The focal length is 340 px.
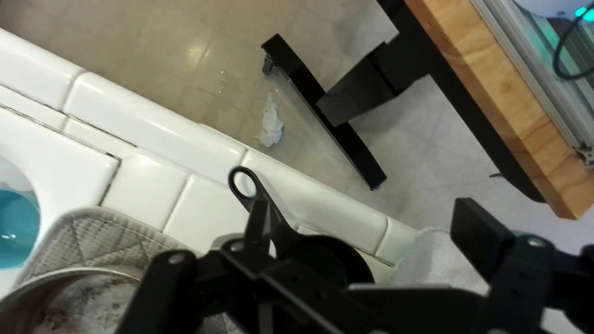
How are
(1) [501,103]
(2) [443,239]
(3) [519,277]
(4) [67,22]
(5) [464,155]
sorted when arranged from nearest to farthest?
(3) [519,277], (2) [443,239], (1) [501,103], (4) [67,22], (5) [464,155]

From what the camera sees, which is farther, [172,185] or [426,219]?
[426,219]

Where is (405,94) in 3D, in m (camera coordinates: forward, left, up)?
(1.376, -0.428, 0.304)

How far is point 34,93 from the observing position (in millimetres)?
292

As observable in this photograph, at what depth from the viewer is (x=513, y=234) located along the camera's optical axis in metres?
0.124

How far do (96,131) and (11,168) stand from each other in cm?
7.8

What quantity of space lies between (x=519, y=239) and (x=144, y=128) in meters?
0.292

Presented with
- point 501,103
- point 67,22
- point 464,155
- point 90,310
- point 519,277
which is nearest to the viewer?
point 519,277

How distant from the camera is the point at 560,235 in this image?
4.890 feet

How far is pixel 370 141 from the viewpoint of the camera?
4.433 feet

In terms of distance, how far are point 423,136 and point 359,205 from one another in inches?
45.26

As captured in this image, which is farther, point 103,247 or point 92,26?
point 92,26

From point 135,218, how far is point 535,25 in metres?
0.492

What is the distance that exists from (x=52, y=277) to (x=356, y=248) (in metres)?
0.251

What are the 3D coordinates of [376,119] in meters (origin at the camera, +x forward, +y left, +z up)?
(1.357, -0.305, 0.198)

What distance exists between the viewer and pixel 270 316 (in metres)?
0.097

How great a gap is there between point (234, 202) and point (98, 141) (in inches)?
5.12

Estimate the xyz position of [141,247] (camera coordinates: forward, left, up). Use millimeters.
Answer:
(296, 138, -68)

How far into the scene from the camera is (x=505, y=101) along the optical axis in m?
0.442

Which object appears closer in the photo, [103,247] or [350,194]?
[103,247]

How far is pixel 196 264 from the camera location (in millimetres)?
108

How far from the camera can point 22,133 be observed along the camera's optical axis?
11.46 inches

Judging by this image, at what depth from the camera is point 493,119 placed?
18.22 inches
